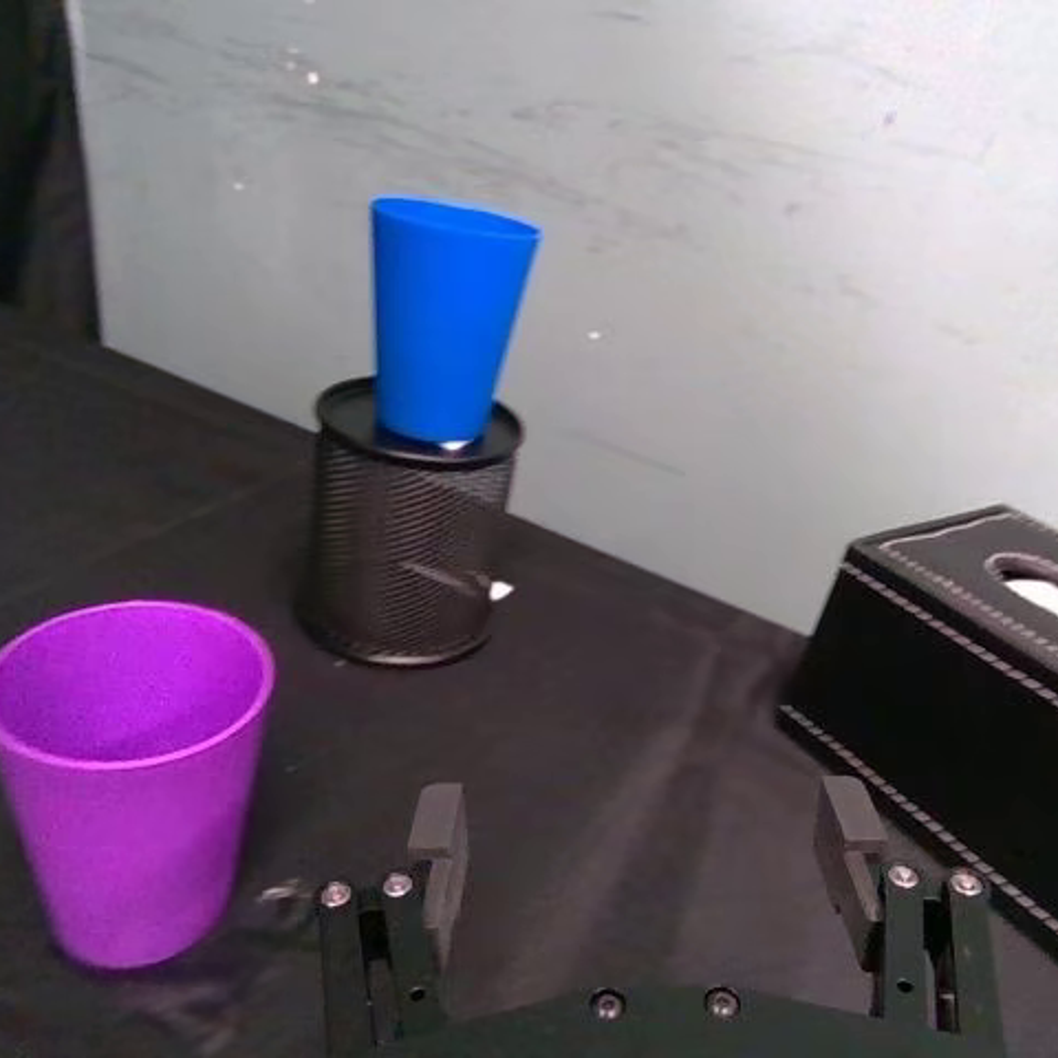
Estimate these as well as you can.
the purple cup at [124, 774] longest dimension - 9cm
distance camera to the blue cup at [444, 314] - 31cm
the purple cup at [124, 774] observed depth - 18cm
